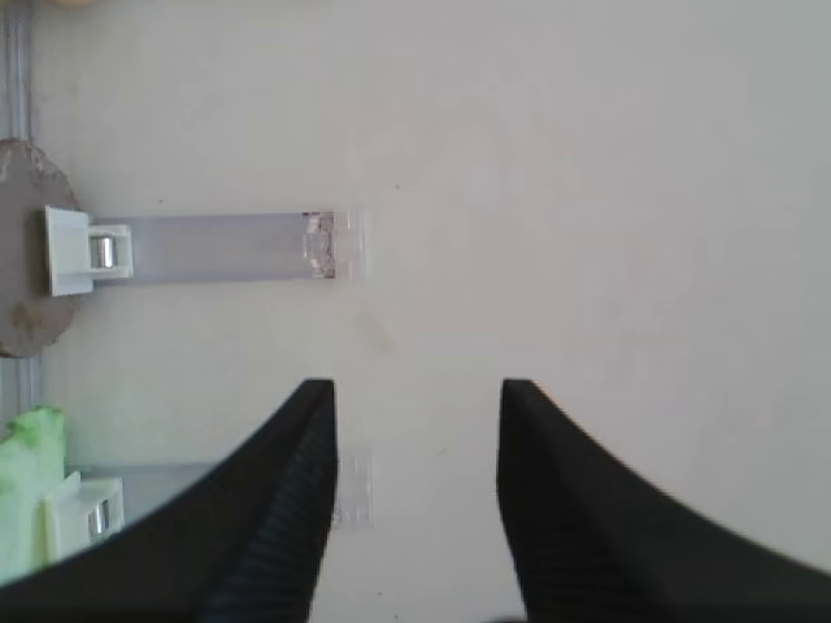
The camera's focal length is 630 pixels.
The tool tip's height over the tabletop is 208 millimeters.
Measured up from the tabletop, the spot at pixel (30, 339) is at 57 millimeters.
